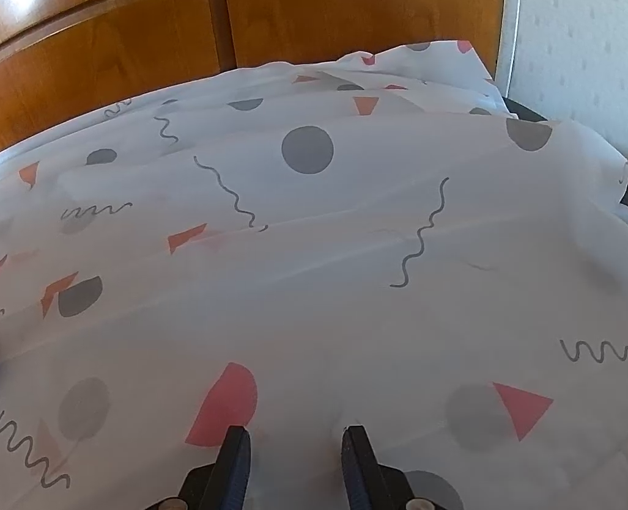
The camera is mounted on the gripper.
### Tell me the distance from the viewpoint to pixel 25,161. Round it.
Depth: 32 cm.

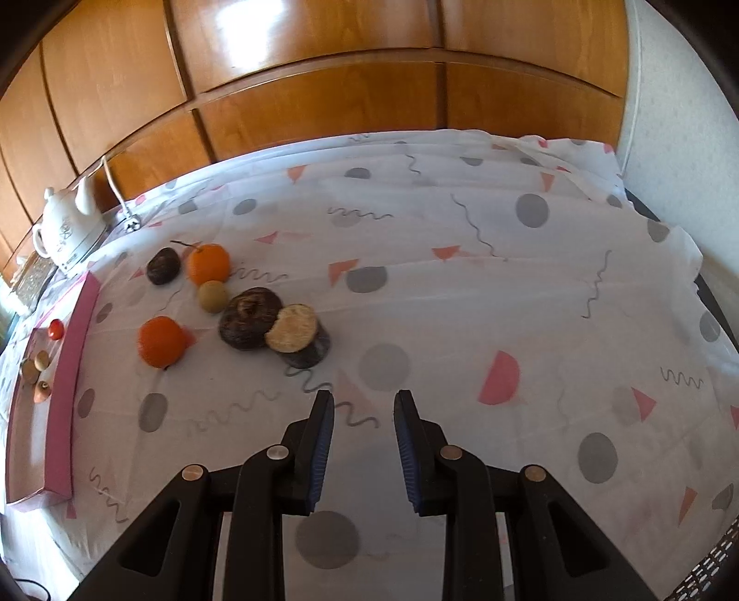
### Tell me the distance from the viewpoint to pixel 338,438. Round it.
Depth: 14 cm.

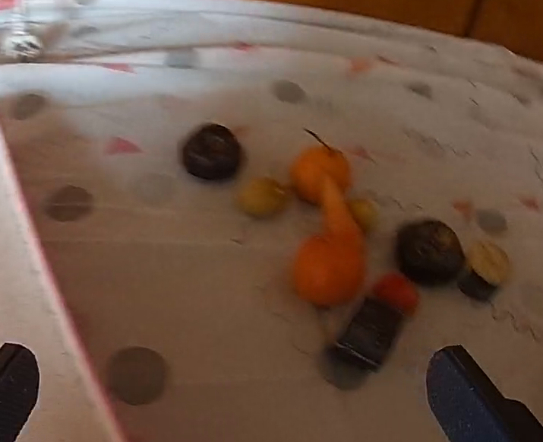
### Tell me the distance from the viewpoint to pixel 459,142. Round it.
Depth: 41 cm.

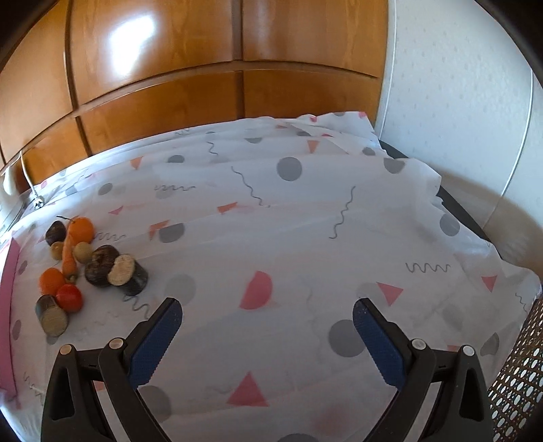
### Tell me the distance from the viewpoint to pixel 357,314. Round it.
Depth: 10 cm.

